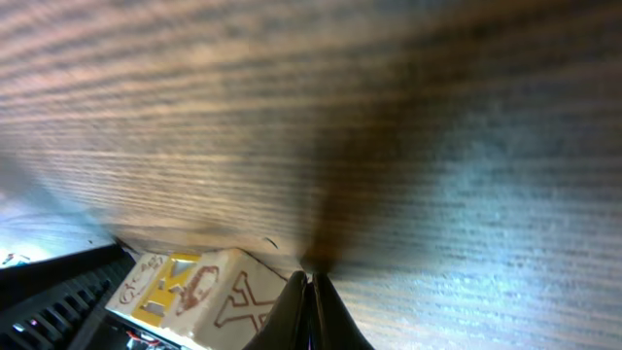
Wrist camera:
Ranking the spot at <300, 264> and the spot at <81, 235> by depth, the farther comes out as the spot at <81, 235>.
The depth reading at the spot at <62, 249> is 30.8 centimeters.
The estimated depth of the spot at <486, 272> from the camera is 6.1 centimeters.
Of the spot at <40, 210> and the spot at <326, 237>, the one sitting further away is the spot at <40, 210>.
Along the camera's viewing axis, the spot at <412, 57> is 3.5 centimeters out.
